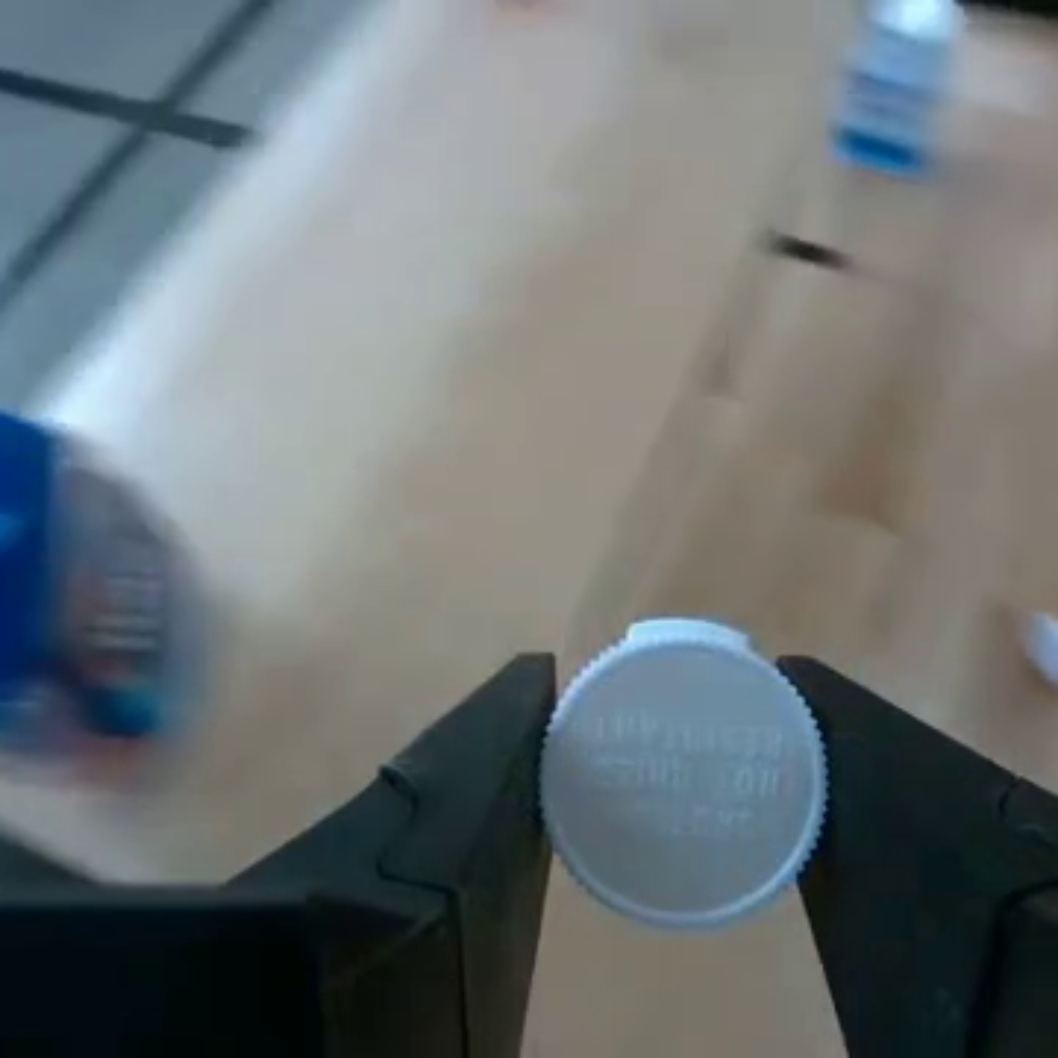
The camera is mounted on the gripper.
The white cap at (683, 750) measures 26 millimetres across.
